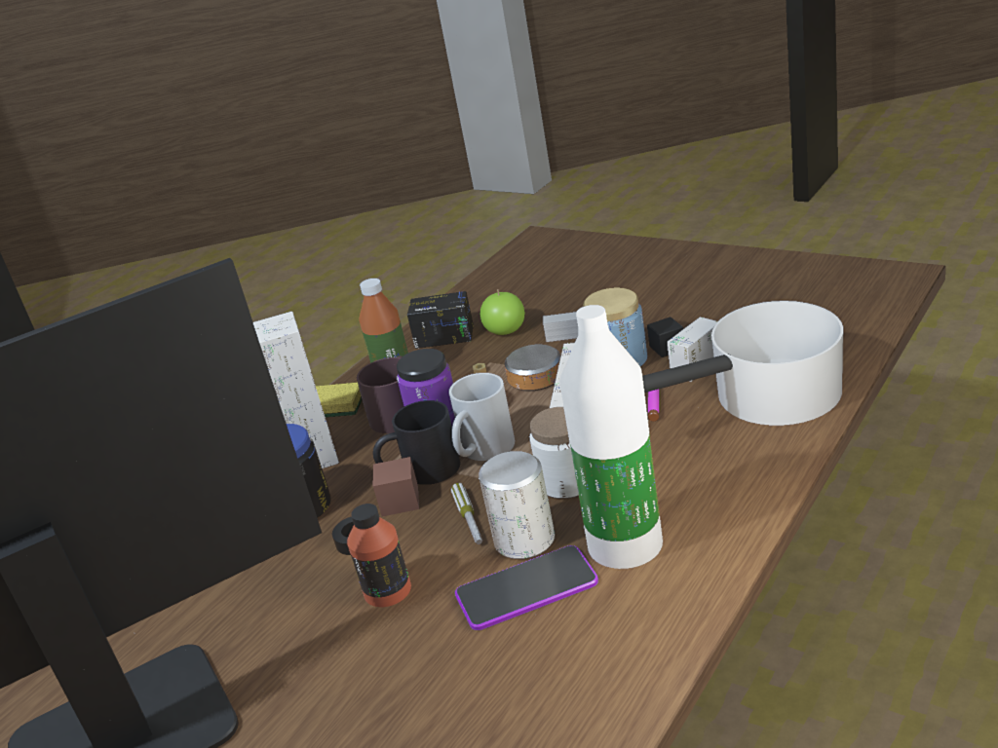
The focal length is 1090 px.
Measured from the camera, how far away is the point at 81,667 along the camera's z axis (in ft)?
3.492

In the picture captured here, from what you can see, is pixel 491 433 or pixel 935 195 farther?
pixel 935 195

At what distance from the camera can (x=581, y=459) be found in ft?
3.885

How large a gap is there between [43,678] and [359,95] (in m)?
3.495

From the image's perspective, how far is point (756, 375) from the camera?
139.8cm

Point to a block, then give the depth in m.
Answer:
(560,326), 1.715 m

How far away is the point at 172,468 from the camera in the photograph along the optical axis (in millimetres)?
1065

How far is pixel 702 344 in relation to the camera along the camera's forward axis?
5.088 feet

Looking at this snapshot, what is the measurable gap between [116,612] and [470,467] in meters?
0.521

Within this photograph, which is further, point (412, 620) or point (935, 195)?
point (935, 195)

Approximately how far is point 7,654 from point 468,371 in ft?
2.690

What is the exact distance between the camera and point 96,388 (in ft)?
3.272

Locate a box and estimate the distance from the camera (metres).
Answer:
(692,343), 1.533 metres

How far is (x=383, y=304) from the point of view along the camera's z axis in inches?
63.46

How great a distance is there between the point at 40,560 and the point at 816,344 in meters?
1.028

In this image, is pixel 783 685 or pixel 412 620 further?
pixel 783 685

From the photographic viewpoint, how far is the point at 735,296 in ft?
5.741

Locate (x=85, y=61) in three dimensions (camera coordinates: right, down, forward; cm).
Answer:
(-160.6, -121.3, 422.0)

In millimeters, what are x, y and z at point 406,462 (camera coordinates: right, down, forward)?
(-120, 115, 1417)
